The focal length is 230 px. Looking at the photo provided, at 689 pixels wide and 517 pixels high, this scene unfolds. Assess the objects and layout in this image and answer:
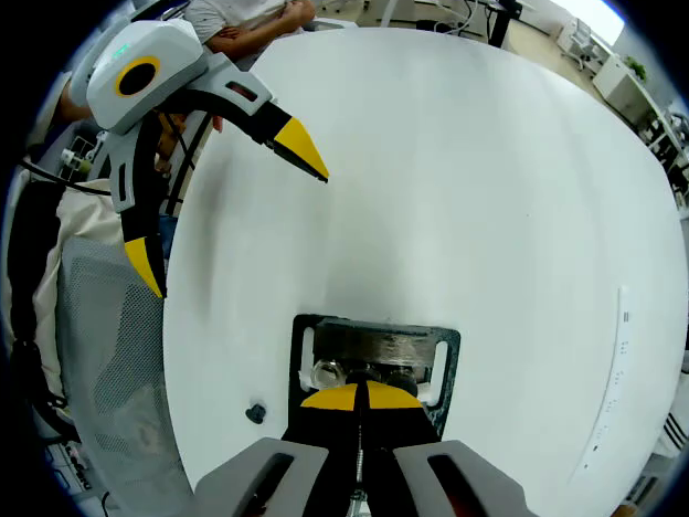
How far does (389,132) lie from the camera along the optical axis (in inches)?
8.51

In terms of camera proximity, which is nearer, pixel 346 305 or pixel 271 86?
pixel 346 305

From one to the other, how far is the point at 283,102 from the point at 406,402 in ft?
1.091

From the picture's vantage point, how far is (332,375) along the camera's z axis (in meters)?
0.133

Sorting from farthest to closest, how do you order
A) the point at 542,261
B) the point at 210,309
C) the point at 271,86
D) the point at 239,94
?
the point at 271,86
the point at 210,309
the point at 542,261
the point at 239,94

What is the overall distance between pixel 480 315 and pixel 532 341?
6.7 cm

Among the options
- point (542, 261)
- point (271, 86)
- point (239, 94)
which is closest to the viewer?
point (239, 94)

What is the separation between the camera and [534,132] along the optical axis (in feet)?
0.633

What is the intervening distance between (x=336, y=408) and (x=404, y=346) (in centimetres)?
7.1

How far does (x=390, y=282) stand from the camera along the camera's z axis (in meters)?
0.187

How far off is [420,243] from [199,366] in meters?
0.257

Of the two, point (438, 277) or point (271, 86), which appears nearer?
point (438, 277)

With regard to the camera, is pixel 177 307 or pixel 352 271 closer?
pixel 352 271

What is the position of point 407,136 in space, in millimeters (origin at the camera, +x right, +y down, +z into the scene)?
(63, -127, 212)

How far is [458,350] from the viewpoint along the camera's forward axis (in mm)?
161

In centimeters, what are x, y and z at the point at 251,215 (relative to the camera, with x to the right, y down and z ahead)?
(-9.4, -4.3, 22.0)

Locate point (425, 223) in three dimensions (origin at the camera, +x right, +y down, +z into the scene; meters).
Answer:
(0.069, -0.031, 0.192)

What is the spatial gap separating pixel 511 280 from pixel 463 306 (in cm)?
5.5

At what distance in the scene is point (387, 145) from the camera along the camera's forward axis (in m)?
0.213

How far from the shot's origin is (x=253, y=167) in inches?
9.16

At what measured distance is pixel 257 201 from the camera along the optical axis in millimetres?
222

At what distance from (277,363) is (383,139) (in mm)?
238

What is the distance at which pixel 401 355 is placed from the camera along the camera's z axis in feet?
0.438
